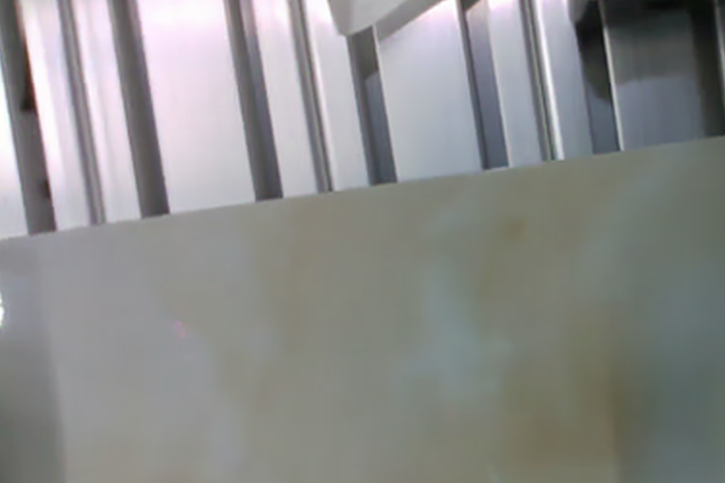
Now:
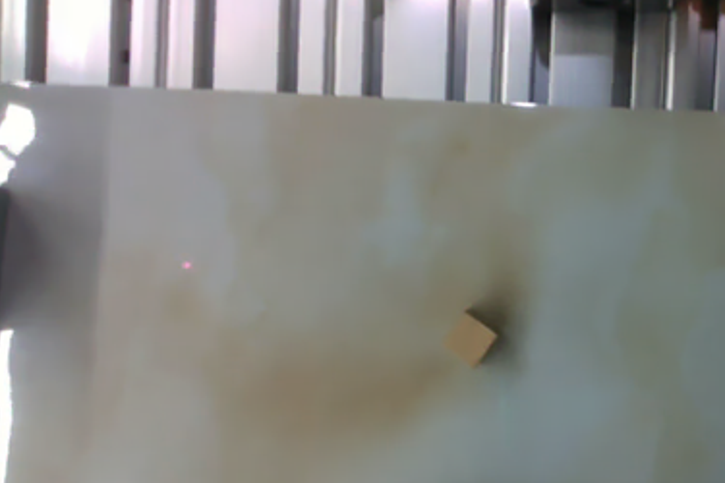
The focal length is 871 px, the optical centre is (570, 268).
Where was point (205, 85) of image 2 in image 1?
[158, 210]
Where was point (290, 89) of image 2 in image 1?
[274, 195]
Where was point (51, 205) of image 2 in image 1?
out of view
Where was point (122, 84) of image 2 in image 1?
[47, 229]
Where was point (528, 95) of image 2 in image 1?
[590, 141]
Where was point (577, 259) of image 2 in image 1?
[695, 349]
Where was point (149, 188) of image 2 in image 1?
[108, 359]
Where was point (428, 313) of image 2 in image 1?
[510, 457]
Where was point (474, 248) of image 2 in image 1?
[556, 358]
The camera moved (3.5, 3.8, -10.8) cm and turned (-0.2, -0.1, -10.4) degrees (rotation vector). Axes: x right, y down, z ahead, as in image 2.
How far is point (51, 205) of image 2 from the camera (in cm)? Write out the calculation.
Same point in image 1: out of view, so can't triangulate
Estimated depth ≈ 41.0 cm
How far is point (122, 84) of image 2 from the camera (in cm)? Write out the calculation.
Same point in image 1: (47, 229)
Lens distortion: small
With the camera's turn undone = (47, 229) rotated by (0.2, 0.1, 10.4) degrees = (65, 132)
Shift in x = 65 - 122 = -57 px
Pixels from centre = 65 - 570 = -505 px
Depth = (focal length · move right - pixels from centre · move ahead) / shift = (871 · 3.5 - (-505) · (-10.8)) / (-57) = (3048.5 - 5454) / (-57) = -2405.5 / (-57) = 42.2 cm
